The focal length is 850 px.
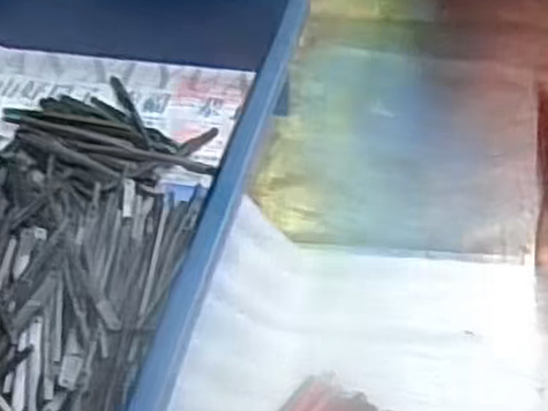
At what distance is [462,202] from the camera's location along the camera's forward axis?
0.575 metres

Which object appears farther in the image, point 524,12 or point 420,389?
point 524,12

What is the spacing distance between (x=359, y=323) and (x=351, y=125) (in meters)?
0.183

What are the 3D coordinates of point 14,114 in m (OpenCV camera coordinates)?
(-0.188, -0.065, 0.648)

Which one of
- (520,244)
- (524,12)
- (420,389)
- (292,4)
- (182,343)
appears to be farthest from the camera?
(524,12)

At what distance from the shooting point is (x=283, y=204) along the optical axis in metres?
0.580

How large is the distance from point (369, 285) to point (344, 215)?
63mm

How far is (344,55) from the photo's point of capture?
68.8 centimetres

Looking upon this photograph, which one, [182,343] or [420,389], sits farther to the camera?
[420,389]

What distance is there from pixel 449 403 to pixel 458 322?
2.25 inches

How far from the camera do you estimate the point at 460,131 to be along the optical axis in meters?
0.621

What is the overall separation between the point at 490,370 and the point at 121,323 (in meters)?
0.208

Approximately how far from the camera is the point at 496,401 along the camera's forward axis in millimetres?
462

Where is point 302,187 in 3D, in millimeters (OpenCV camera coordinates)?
(20, -12, 592)

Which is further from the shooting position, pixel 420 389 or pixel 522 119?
pixel 522 119

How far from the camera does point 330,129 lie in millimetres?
631

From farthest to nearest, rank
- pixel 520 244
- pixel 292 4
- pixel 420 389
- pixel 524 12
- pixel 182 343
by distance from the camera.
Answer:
pixel 524 12 > pixel 292 4 > pixel 520 244 > pixel 420 389 > pixel 182 343

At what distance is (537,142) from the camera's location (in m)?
0.599

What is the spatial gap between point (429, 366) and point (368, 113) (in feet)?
0.746

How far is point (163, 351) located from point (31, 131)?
26.9cm

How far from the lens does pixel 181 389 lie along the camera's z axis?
454mm

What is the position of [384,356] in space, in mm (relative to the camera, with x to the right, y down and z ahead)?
(65, 88, 492)

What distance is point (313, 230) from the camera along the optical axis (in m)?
0.560
